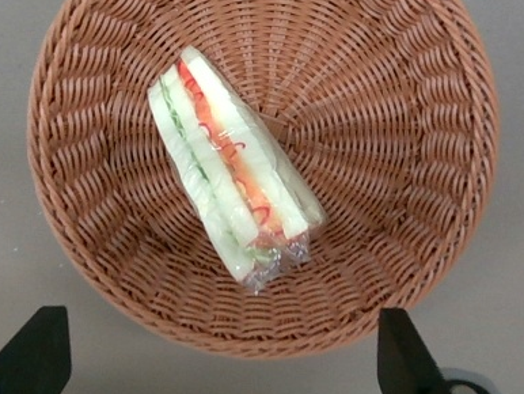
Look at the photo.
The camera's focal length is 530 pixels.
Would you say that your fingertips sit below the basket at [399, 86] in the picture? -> Yes.
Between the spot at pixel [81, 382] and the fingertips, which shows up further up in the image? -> In the image, the fingertips appear further up.
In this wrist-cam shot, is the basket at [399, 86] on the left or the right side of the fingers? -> The answer is right.
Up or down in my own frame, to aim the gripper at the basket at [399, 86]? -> You'd move up.
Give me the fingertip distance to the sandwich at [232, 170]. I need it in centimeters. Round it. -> approx 13 cm
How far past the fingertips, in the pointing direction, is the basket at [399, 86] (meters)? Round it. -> About 0.21 m, forward only.
